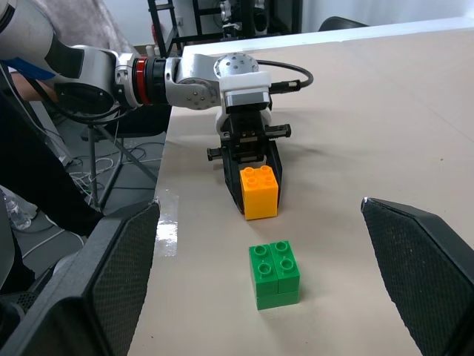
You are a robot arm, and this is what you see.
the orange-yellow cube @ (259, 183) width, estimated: 32 mm
